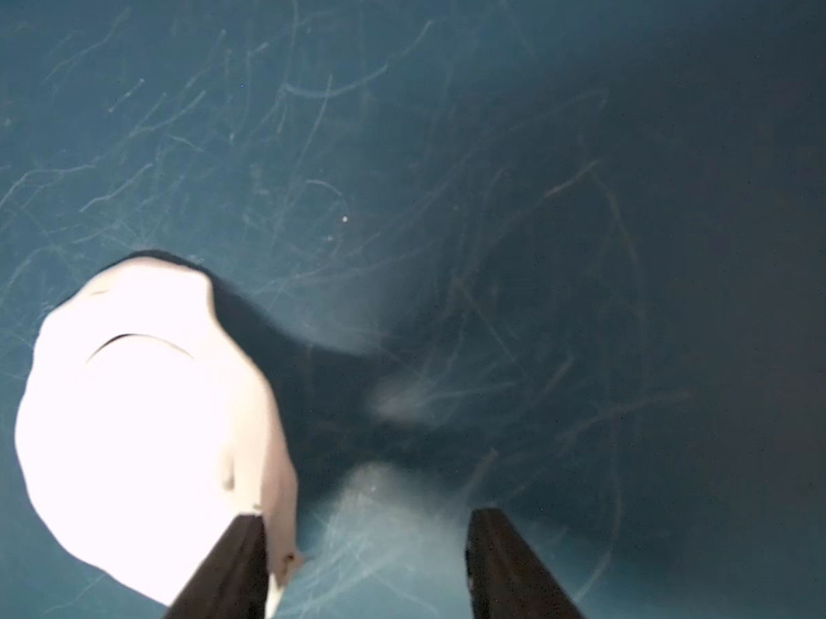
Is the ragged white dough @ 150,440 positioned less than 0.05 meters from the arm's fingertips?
no
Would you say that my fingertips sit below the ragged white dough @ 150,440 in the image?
yes
